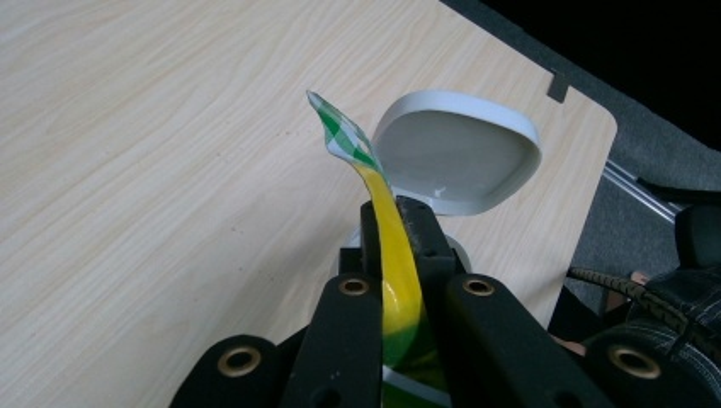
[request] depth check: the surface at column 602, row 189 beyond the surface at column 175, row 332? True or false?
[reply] True.
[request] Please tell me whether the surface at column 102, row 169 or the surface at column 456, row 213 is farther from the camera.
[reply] surface at column 102, row 169
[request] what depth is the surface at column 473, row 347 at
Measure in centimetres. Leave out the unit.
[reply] 6.1
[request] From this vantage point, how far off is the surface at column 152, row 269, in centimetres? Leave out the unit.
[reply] 26.2
